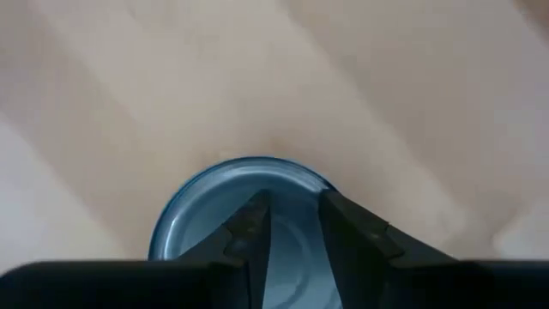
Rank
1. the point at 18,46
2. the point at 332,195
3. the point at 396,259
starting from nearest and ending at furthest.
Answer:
the point at 396,259 → the point at 332,195 → the point at 18,46

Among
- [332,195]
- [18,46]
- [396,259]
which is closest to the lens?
[396,259]

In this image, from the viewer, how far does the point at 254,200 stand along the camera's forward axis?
0.091 metres

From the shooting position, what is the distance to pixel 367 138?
0.143 m

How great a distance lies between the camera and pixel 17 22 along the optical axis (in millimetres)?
136

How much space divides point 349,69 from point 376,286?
0.106 metres

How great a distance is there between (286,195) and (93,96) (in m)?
0.108

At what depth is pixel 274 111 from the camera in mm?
141

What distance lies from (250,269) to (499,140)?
0.502 ft

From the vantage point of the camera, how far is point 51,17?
5.35 inches

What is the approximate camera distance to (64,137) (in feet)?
0.458

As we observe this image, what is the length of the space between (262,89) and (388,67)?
6.4 cm

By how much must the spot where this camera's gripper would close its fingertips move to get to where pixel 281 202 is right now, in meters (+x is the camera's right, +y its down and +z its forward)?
(-0.008, 0.001, 0.008)

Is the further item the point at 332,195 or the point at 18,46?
the point at 18,46

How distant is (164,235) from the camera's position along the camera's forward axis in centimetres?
11.4

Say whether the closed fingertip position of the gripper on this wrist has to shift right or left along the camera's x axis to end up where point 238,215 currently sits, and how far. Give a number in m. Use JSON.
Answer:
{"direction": "left", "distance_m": 0.021}

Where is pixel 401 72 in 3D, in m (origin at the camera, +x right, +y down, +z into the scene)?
(0.064, -0.042, 0.141)

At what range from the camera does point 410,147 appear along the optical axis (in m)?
0.143

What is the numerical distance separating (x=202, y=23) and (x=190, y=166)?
2.80 inches

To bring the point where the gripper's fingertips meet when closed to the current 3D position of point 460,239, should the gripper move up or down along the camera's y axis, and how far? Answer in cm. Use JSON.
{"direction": "down", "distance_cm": 2.6}

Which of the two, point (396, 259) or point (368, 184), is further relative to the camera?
point (368, 184)

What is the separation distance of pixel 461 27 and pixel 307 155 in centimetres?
10.1

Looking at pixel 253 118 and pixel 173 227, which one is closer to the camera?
pixel 173 227

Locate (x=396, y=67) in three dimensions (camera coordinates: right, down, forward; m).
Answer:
(0.061, -0.044, 0.141)

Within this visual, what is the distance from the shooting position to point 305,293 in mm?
125

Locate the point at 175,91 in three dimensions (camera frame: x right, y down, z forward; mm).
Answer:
(-50, -32, 140)

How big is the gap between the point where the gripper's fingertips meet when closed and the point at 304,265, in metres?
0.034
